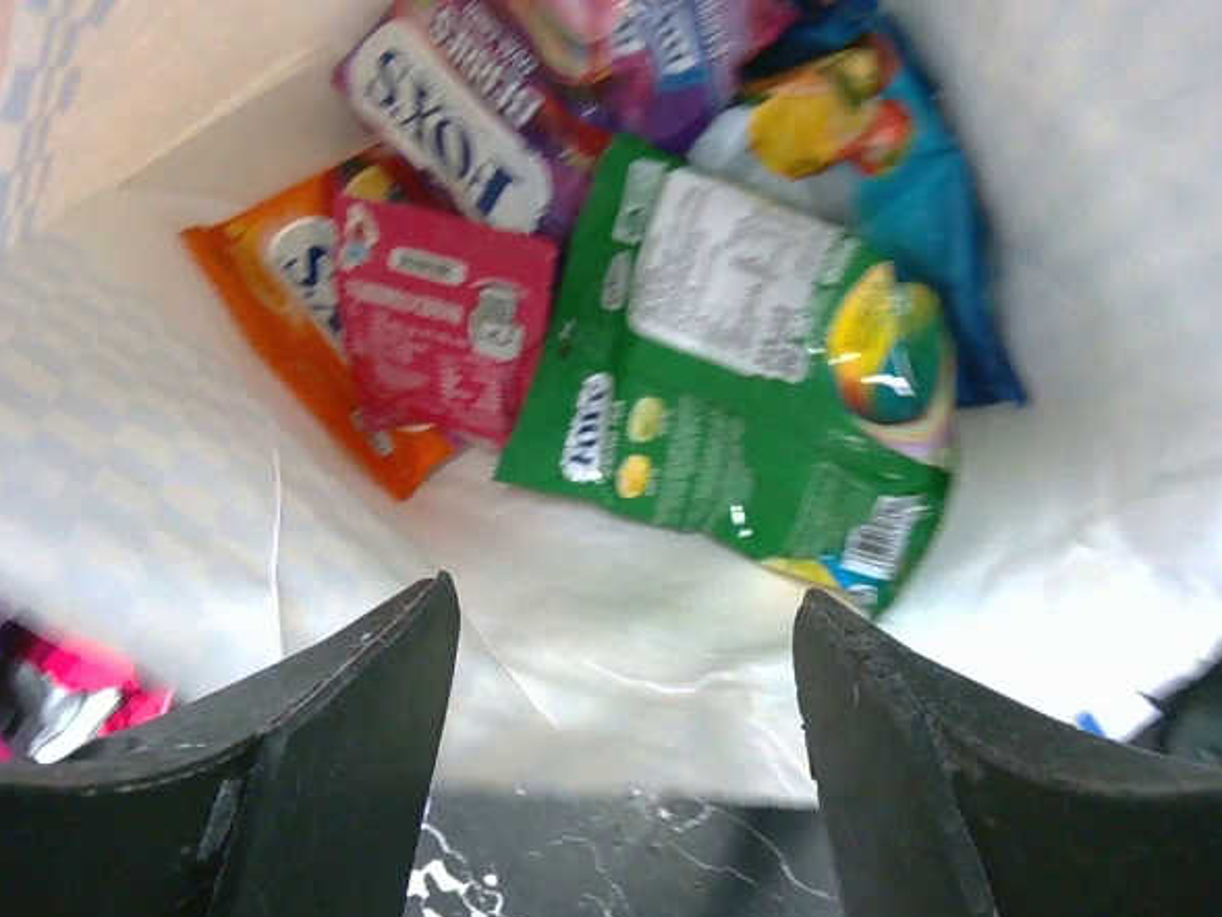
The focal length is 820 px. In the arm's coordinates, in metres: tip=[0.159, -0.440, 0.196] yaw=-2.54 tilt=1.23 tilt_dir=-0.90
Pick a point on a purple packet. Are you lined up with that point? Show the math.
Purple packet: at (445, 81)
Spot straight below the gripper: (719, 711)
Error right in the image ≈ -0.077 m
Error up in the image ≈ 0.204 m
Image right, in the arm's axes = (cos(yaw), sin(yaw)) = (cos(-2.54), sin(-2.54)) = (-0.824, -0.566)
Image up, in the arm's axes = (-sin(yaw), cos(yaw)) = (0.566, -0.824)
Move = error right × image right + error up × image up = -0.077 × (-0.824, -0.566) + 0.204 × (0.566, -0.824) = (0.179, -0.125) m
New position = tip + move = (0.159, -0.440) + (0.179, -0.125) = (0.338, -0.565) m
Length of the move = √(0.179² + (-0.125)²) = 0.218 m
Lined up (within 0.02 m)? 0.218 ≥ 0.02, so no
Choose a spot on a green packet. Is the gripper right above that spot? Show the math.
Green packet: at (743, 382)
Spot straight below the gripper: (719, 711)
Error right in the image ≈ 0.019 m
Error up in the image ≈ 0.105 m
Image right, in the arm's axes = (cos(yaw), sin(yaw)) = (cos(-2.54), sin(-2.54)) = (-0.824, -0.566)
Image up, in the arm's axes = (-sin(yaw), cos(yaw)) = (0.566, -0.824)
Move = error right × image right + error up × image up = 0.019 × (-0.824, -0.566) + 0.105 × (0.566, -0.824) = (0.044, -0.097) m
New position = tip + move = (0.159, -0.440) + (0.044, -0.097) = (0.203, -0.537) m
Length of the move = √(0.044² + (-0.097)²) = 0.107 m
Lined up (within 0.02 m)? 0.107 ≥ 0.02, so no
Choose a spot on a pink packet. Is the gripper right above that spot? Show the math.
Pink packet: at (445, 291)
Spot straight below the gripper: (719, 711)
Error right in the image ≈ -0.088 m
Error up in the image ≈ 0.143 m
Image right, in the arm's axes = (cos(yaw), sin(yaw)) = (cos(-2.54), sin(-2.54)) = (-0.824, -0.566)
Image up, in the arm's axes = (-sin(yaw), cos(yaw)) = (0.566, -0.824)
Move = error right × image right + error up × image up = -0.088 × (-0.824, -0.566) + 0.143 × (0.566, -0.824) = (0.153, -0.068) m
New position = tip + move = (0.159, -0.440) + (0.153, -0.068) = (0.312, -0.508) m
Length of the move = √(0.153² + (-0.068)²) = 0.167 m
Lined up (within 0.02 m)? 0.167 ≥ 0.02, so no
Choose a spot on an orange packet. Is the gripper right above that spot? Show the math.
Orange packet: at (268, 258)
Spot straight below the gripper: (719, 711)
Error right in the image ≈ -0.175 m
Error up in the image ≈ 0.178 m
Image right, in the arm's axes = (cos(yaw), sin(yaw)) = (cos(-2.54), sin(-2.54)) = (-0.824, -0.566)
Image up, in the arm's axes = (-sin(yaw), cos(yaw)) = (0.566, -0.824)
Move = error right × image right + error up × image up = -0.175 × (-0.824, -0.566) + 0.178 × (0.566, -0.824) = (0.245, -0.048) m
New position = tip + move = (0.159, -0.440) + (0.245, -0.048) = (0.404, -0.488) m
Length of the move = √(0.245² + (-0.048)²) = 0.250 m
Lined up (within 0.02 m)? 0.250 ≥ 0.02, so no
